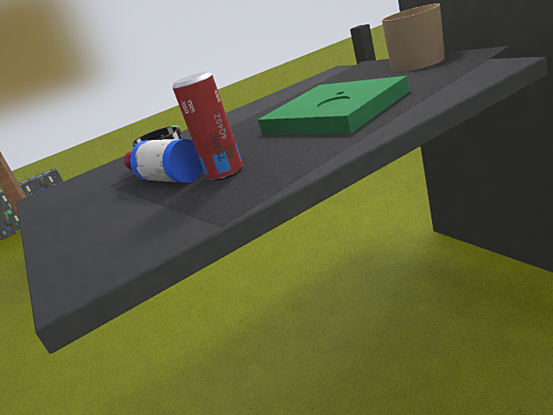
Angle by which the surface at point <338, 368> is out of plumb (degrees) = 90
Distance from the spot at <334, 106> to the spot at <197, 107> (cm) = 21.7
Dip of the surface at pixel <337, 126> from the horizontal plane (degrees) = 90
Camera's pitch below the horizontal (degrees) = 25
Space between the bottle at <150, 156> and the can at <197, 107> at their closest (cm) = 1.3
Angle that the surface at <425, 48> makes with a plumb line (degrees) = 2
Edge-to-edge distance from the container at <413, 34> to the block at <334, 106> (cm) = 12.8
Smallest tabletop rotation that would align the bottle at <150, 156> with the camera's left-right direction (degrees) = 38
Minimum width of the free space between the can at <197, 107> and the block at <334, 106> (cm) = 11.1
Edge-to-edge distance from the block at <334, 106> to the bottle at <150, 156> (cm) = 13.5
